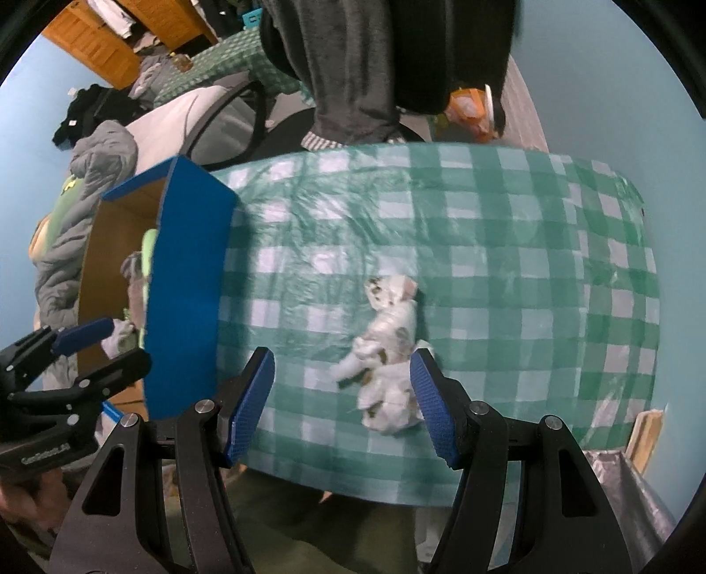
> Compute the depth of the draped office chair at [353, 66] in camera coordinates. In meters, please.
It's 0.401 m away.
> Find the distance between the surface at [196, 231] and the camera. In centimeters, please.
26.6 cm.
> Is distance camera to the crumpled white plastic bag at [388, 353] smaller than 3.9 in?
No
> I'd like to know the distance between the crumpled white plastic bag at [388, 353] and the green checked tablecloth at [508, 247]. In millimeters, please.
The distance is about 158 mm.
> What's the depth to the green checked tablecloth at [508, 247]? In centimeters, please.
About 23.1 cm.
